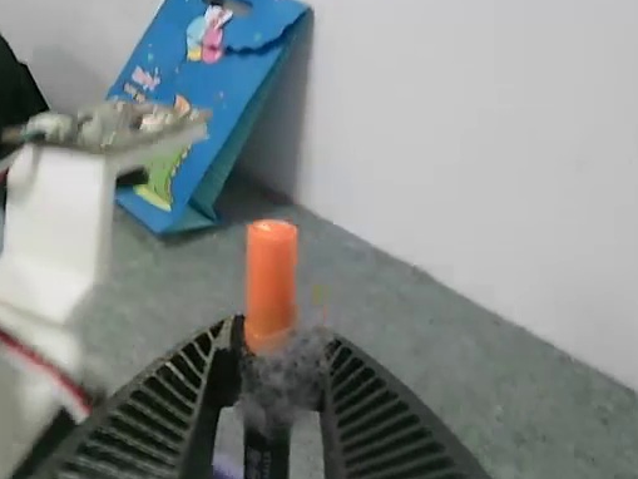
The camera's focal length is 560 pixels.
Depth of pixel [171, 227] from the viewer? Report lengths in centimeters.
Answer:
55.2 centimeters
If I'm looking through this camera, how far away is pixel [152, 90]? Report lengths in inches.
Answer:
23.3 inches
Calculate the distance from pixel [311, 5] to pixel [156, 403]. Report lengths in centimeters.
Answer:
48.9 centimeters
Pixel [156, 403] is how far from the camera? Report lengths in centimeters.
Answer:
9.6 centimeters
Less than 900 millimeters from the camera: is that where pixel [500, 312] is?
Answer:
yes
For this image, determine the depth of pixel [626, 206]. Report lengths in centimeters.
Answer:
39.8 centimeters
